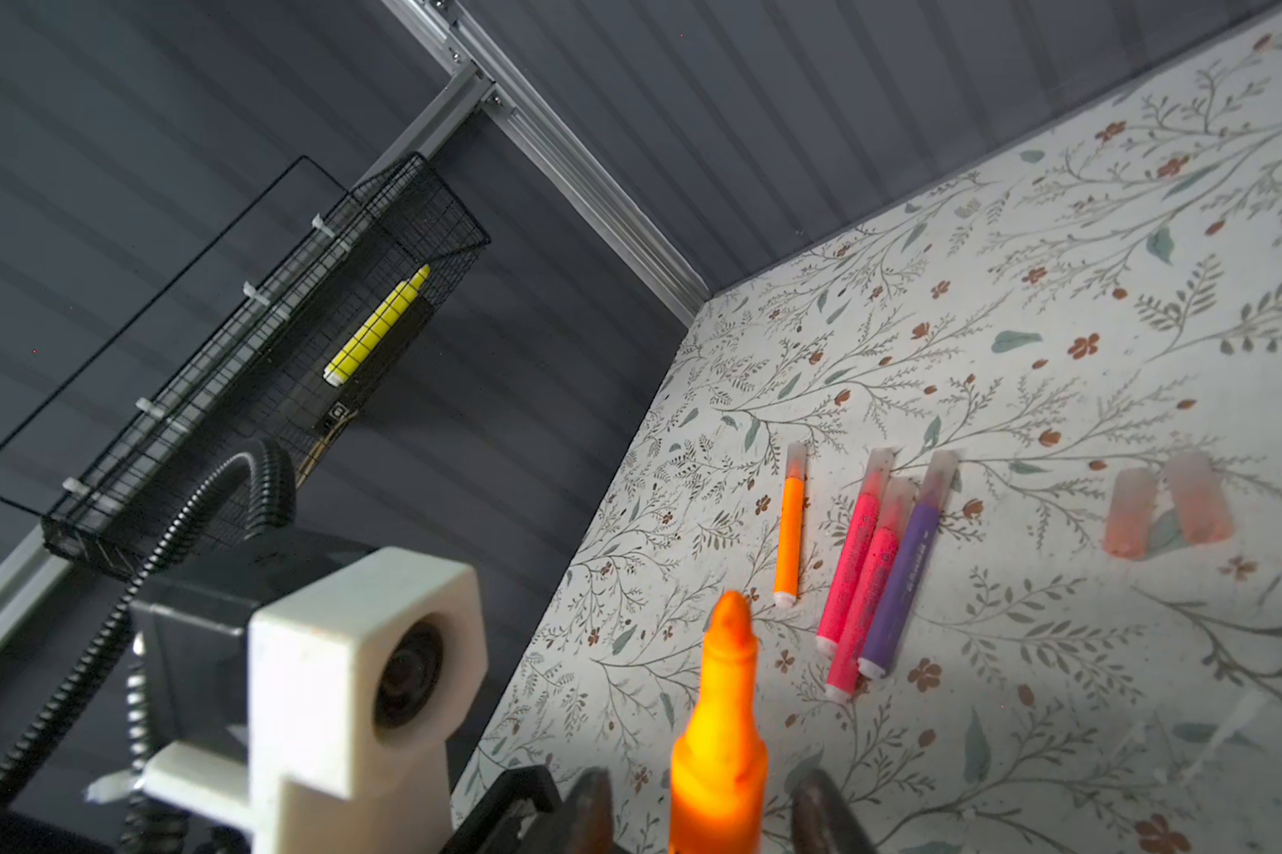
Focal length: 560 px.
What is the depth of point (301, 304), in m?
0.534
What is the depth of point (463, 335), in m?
0.645
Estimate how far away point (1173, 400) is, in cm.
27.0
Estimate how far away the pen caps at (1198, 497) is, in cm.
24.8
